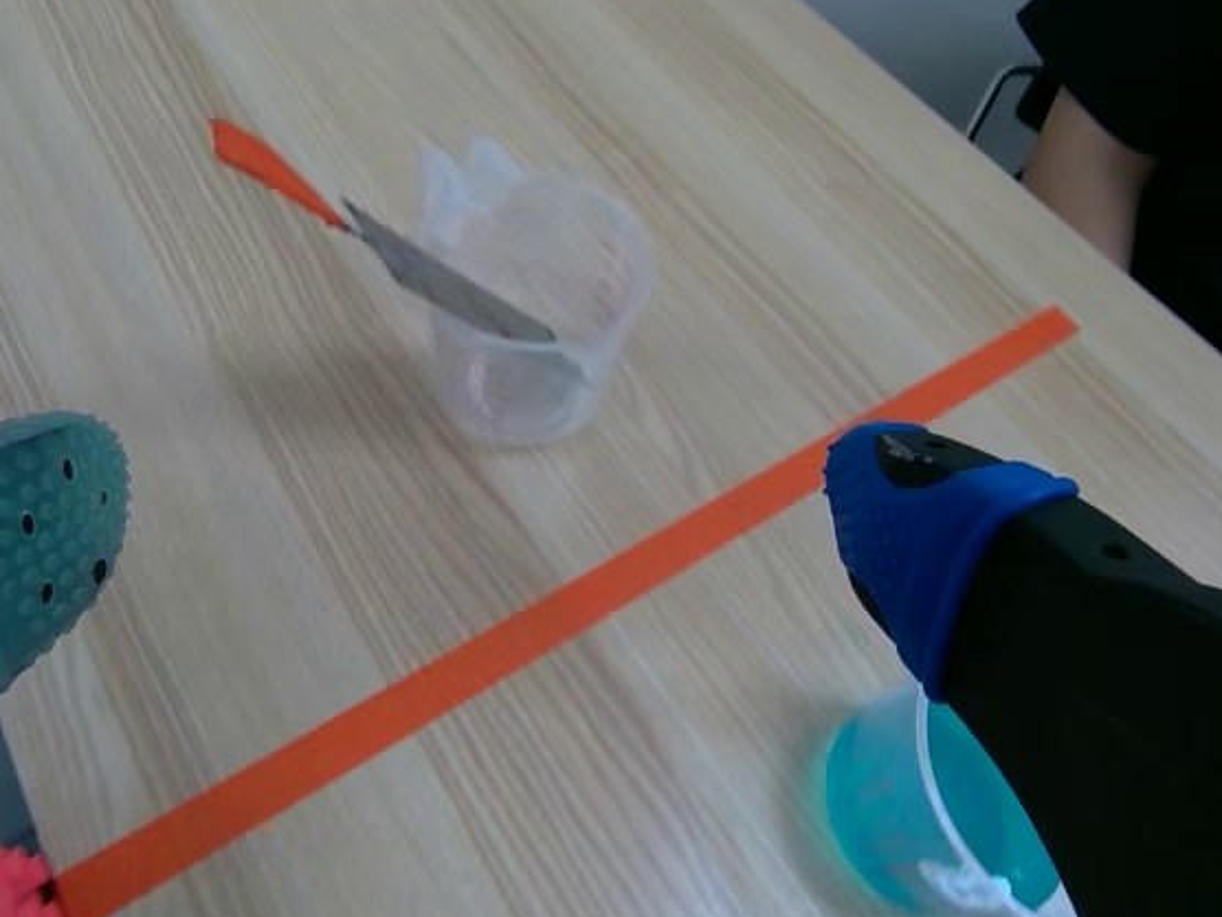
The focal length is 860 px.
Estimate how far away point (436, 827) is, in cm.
30.0
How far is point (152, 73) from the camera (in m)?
0.48
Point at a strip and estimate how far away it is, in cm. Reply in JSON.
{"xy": [201, 825], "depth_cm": 29.0}
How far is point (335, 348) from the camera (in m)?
0.40
